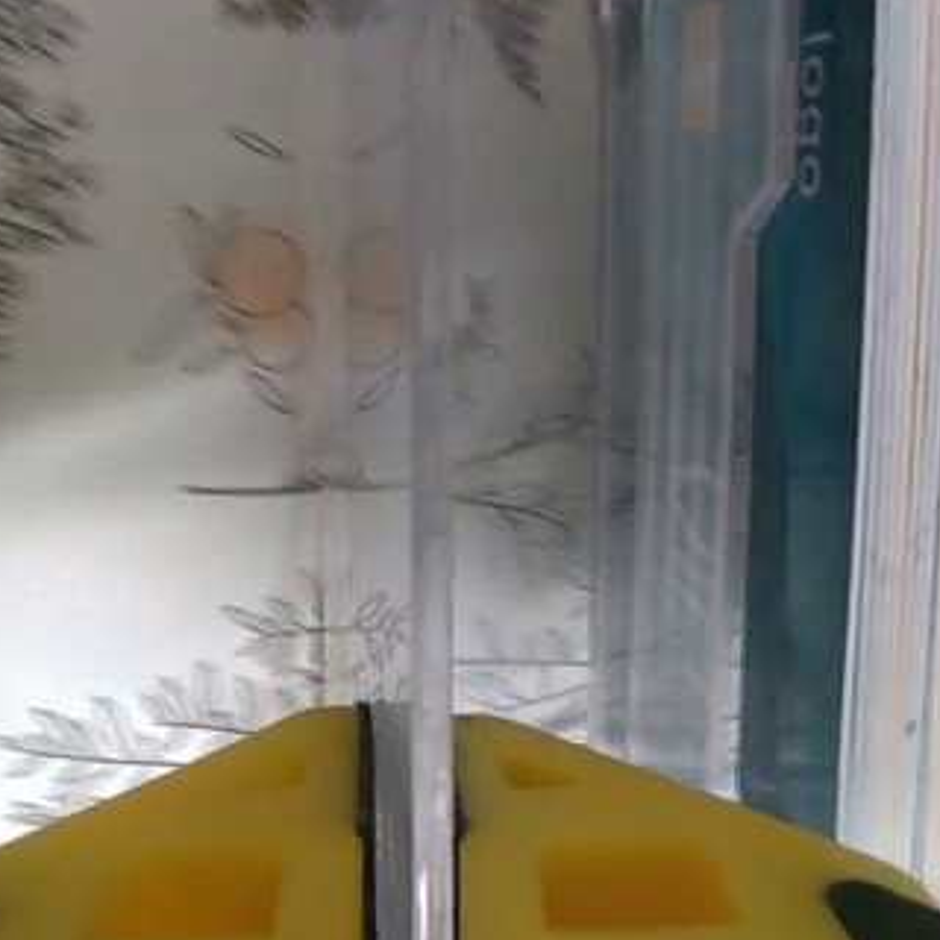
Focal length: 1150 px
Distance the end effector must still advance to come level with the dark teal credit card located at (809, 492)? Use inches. 1.0 in.
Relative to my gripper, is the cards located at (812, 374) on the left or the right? Right.
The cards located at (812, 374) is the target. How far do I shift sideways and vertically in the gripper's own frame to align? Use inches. 1.6 in to the right, 0.8 in up.
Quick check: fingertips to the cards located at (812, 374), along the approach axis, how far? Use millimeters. 30 mm.
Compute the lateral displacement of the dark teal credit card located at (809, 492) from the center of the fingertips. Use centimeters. 4.0 cm to the right.
